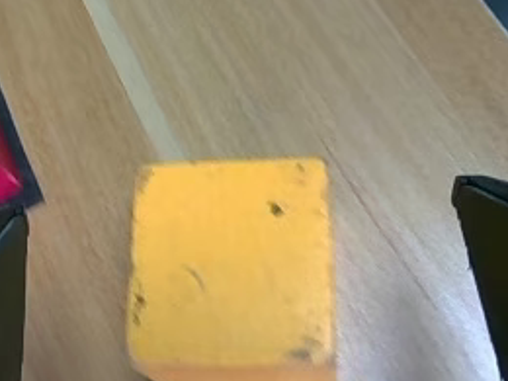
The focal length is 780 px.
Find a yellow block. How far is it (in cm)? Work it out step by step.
Pixel: (233, 270)
Opposite edges: (132, 277), (333, 273)
Size in the image = √((333 - 132)² + (277 - 273)²) = 201 px
Real size ≈ 3.7 cm
Depth = focal length × real size / size in the image = 780 × 3.7 / 201 = 14.4 cm
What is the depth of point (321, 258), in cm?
14.1
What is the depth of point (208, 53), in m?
0.207
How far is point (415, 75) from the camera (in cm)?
19.2
